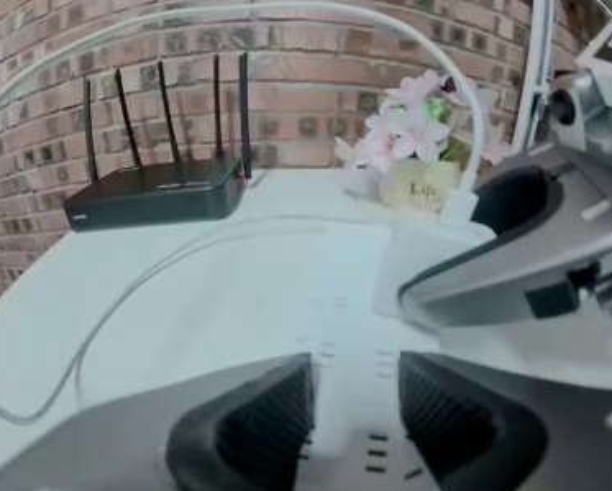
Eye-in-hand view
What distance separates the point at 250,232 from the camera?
0.287 metres

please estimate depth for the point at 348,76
0.428 metres

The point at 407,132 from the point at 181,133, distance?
0.453 metres

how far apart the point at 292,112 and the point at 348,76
0.136 metres

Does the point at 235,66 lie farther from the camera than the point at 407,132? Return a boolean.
True

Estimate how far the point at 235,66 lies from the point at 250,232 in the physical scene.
0.360 metres

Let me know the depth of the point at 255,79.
0.427 metres

